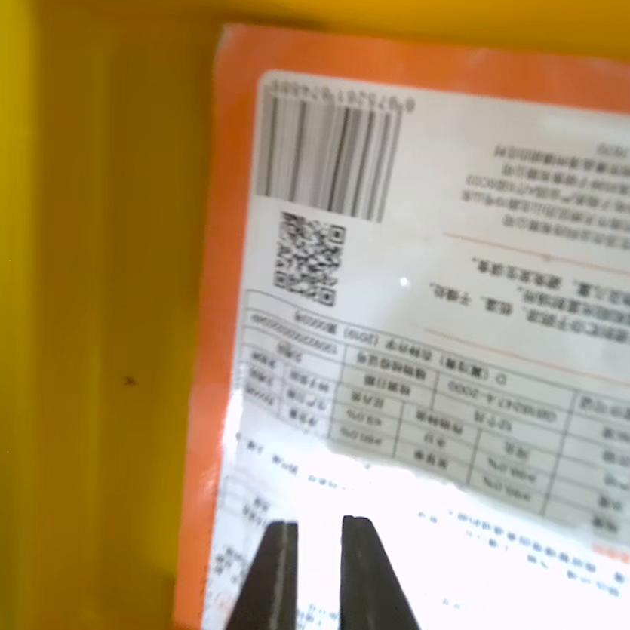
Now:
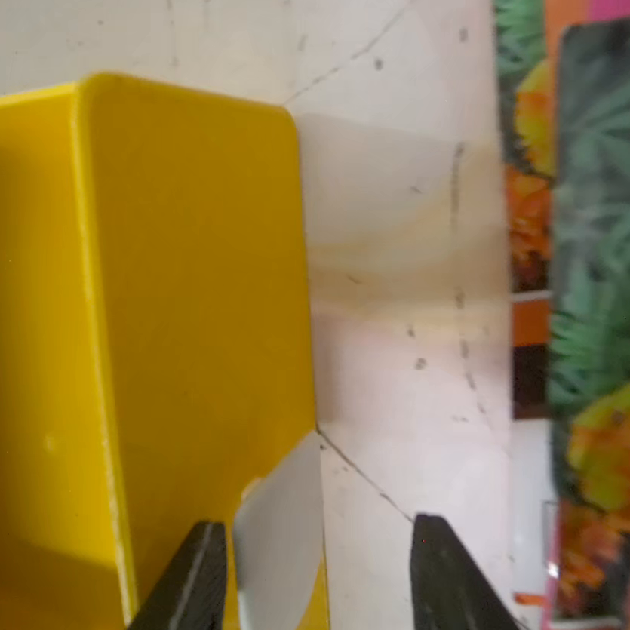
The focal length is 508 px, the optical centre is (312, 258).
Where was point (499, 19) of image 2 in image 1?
out of view
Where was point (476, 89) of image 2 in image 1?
out of view
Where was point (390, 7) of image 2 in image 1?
out of view
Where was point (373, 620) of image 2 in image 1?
out of view
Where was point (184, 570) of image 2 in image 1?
on the gripper
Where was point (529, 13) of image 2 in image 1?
out of view
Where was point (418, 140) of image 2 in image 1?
out of view
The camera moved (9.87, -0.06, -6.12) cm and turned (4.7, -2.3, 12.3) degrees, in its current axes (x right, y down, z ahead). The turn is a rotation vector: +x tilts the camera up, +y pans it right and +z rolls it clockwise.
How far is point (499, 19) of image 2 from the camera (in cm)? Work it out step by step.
Same point in image 1: out of view, so can't triangulate
Depth ≈ 10.6 cm
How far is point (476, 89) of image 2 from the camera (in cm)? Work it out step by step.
Same point in image 1: out of view, so can't triangulate
Depth ≈ 11.2 cm
